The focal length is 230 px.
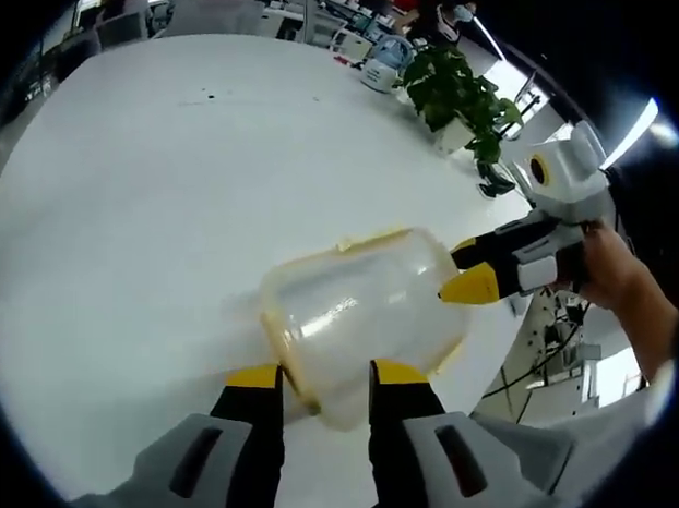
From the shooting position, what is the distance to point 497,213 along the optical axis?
23.36 inches

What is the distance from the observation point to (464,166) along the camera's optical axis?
2.047 ft

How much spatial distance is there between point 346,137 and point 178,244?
0.314 m

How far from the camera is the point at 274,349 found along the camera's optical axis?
17.2cm

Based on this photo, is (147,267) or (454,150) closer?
(147,267)

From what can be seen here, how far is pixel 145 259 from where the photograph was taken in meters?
0.149

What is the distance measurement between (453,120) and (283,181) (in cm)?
50.2

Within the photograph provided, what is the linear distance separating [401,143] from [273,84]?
303 mm

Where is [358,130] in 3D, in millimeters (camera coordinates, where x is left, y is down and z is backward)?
(-37, -238, -399)

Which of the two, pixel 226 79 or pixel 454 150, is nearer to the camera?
pixel 226 79

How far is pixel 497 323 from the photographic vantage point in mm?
340

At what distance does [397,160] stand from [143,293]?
43.8cm

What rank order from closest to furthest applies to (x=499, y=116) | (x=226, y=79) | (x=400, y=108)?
(x=226, y=79)
(x=499, y=116)
(x=400, y=108)

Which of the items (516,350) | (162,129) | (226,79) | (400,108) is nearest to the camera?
(162,129)

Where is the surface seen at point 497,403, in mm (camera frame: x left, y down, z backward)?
(-1315, 1236, -1269)

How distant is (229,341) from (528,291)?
235 mm

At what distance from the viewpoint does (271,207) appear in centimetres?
23.3

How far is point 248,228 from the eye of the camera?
210 millimetres

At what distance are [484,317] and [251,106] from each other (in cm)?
52.1

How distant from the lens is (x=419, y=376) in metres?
0.089

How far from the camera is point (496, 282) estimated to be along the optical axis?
0.456ft

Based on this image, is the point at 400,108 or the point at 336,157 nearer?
the point at 336,157

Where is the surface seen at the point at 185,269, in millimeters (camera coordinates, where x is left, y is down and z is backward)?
(131, 13, -165)
